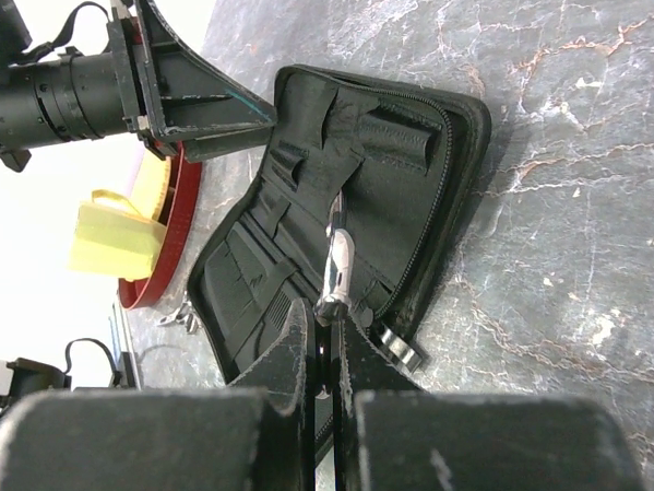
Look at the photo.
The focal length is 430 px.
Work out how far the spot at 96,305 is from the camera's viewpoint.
about 808 mm
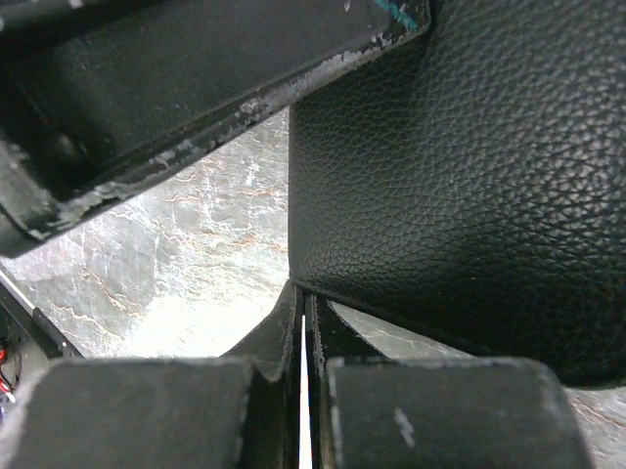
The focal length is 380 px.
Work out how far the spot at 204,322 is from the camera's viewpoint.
about 194 mm
